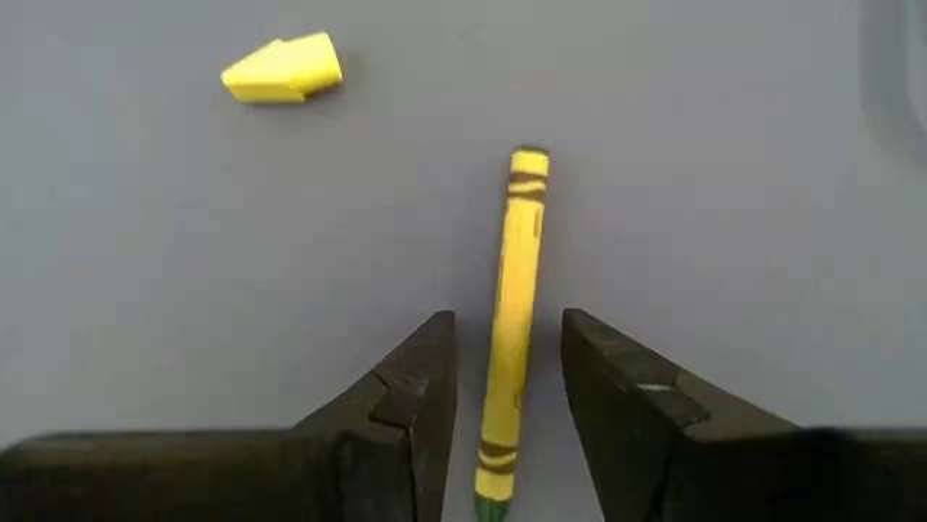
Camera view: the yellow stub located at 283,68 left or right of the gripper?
Left for the yellow stub located at 283,68.
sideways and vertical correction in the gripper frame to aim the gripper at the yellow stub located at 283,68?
To line the gripper up with the yellow stub located at 283,68 in its own frame, it should move 50 millimetres left and 59 millimetres up.
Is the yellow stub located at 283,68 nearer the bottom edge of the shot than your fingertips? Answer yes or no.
No.
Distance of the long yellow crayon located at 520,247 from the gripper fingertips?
The long yellow crayon located at 520,247 is 22 millimetres away.
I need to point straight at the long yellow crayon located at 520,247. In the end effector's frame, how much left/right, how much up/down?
The in-plane displacement from the gripper axis to the long yellow crayon located at 520,247 amounts to 3 millimetres right and 21 millimetres up.
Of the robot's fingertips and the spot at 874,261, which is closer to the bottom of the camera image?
The robot's fingertips are nearer the bottom of the camera image than the spot at 874,261.
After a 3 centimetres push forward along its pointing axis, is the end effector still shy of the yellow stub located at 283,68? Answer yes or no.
No.
